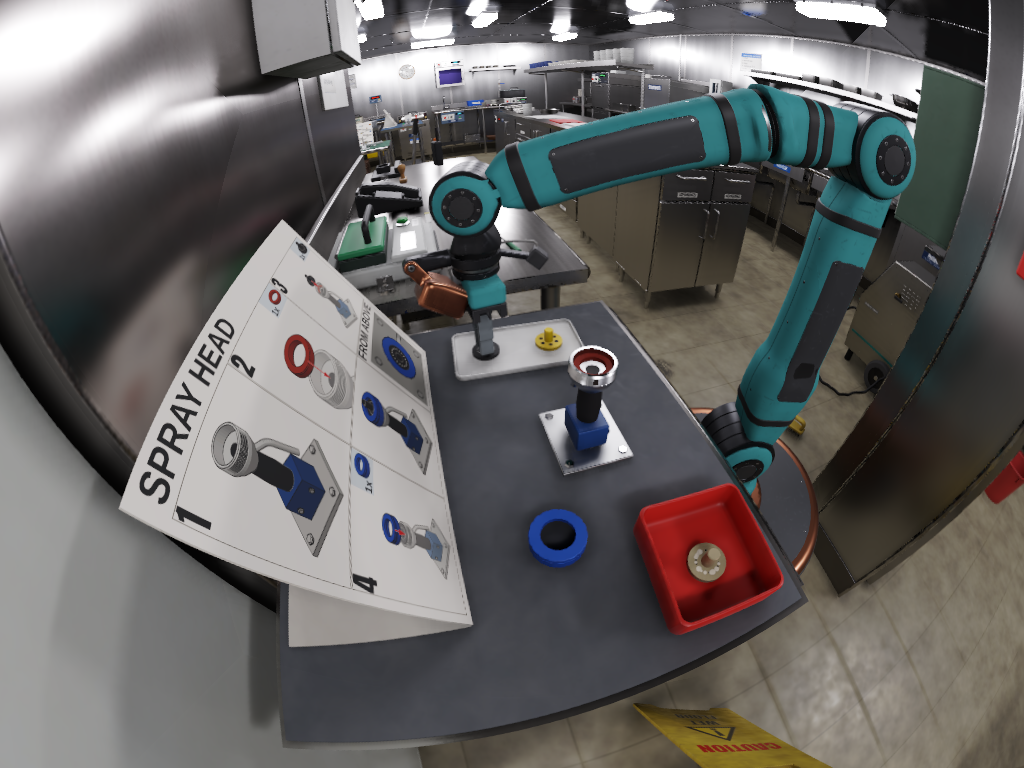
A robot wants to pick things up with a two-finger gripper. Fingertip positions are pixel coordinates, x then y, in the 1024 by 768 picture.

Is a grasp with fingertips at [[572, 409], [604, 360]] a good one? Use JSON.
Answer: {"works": true}

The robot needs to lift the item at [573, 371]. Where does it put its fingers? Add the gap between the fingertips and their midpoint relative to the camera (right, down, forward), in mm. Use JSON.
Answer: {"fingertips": [[557, 379], [624, 387]], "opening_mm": 73, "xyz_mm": [85, 0, 423]}

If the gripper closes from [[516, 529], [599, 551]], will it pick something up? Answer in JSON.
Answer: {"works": true}

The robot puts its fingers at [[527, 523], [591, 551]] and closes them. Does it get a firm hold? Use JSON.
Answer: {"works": true}

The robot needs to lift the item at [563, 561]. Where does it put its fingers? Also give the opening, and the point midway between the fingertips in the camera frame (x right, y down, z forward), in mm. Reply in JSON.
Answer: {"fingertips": [[518, 536], [595, 544]], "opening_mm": 79, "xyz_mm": [46, 160, 382]}

